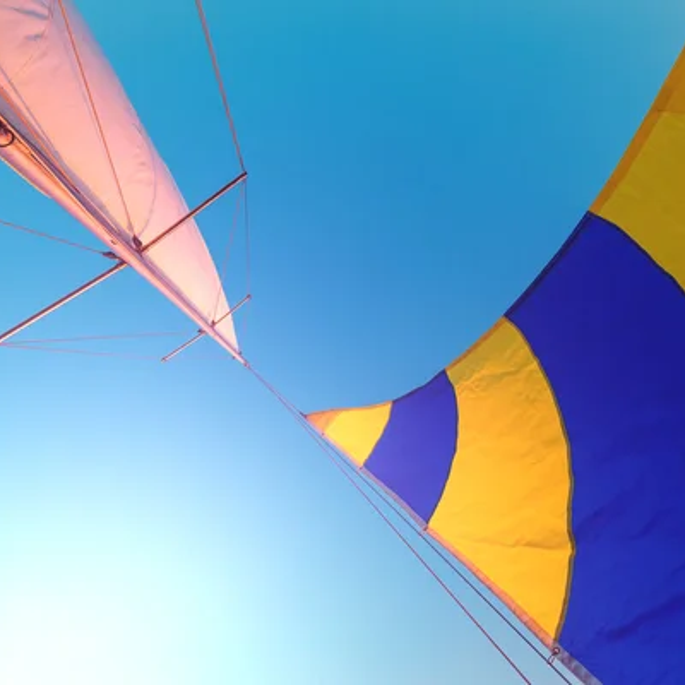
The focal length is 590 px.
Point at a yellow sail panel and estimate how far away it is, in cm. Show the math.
Pixel: (512, 480)
Endpoints: (495, 326), (547, 641)
Size in the image = √((547 − 495)² + (641 − 326)²) = 319 px
True size ≈ 262.1 cm
Depth = focal length × true size ÷ size in the image = 590 × 262.1 ÷ 319 = 484.8 cm
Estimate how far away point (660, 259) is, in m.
4.14
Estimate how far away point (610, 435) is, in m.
4.25
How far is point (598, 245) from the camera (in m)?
4.52
